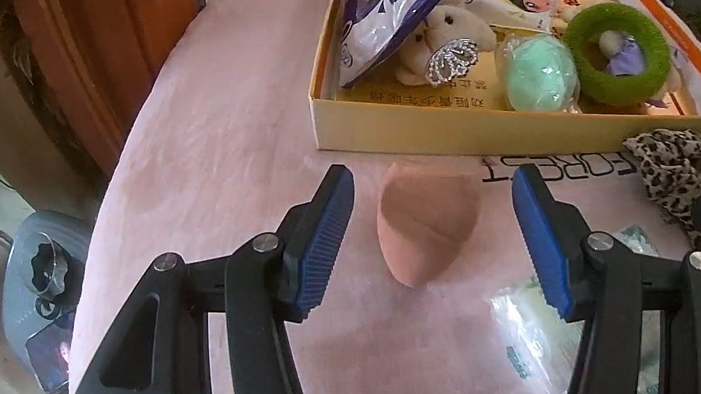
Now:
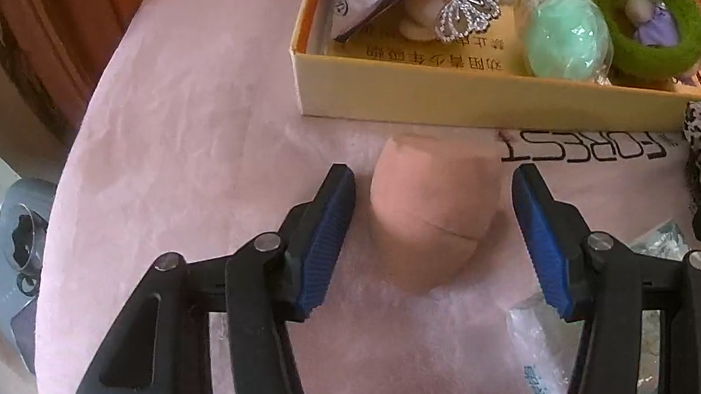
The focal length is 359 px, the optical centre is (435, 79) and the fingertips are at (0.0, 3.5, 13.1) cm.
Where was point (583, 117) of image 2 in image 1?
[557, 142]
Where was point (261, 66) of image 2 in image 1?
[282, 108]
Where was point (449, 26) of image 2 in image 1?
[436, 73]
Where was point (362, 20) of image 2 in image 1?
[364, 70]
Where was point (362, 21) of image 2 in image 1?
[364, 72]
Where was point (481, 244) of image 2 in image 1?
[468, 247]
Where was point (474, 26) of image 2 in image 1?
[456, 72]
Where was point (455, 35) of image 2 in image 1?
[441, 80]
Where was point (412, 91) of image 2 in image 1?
[408, 127]
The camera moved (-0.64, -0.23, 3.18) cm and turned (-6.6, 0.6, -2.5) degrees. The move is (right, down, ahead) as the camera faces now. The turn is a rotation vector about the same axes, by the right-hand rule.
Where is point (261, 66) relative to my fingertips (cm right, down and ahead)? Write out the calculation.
Same point in image 1: (282, 108)
Lens distortion: too large to triangulate
Estimated depth ≈ 14.3 cm
Right of the camera ≈ -7.5 cm
Down from the camera ≈ -0.6 cm
From the fingertips = (right, down, depth) − fingertips = (-7.5, -0.6, 14.3) − (0.0, 3.5, 13.1) = (-7.5, -4.1, 1.2) cm
Between the fingers? no
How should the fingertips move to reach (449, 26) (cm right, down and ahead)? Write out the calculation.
Same point in image 1: (436, 73)
Lens distortion: small
With the camera's turn undone = (436, 73) rotated by (6.6, -0.6, 2.5) degrees = (433, 31)
Disparity in x = 433 − 449 = -16 px
Pixels from centre = 433 − 435 = -2 px
Depth = (focal length × move right − pixels from centre × move ahead) / disparity = (359 × (-0.64) − (-2) × 3.18) / (-16) = (-229.76 − (-6.36)) / (-16) = -223.4 / (-16) = 14.0 cm
Right of the camera = (x − centre x) × depth / focal length = (449 − 435) × 14.0 / 359 = 0.5 cm
Down from the camera = (y − centre y) × depth / focal length = (26 − 79) × 14.0 / 359 = -2.1 cm
From the fingertips = (right, down, depth) − fingertips = (0.5, -2.1, 14.0) − (0.0, 3.5, 13.1) = (0.5, -5.6, 0.9) cm
Between the fingers? no
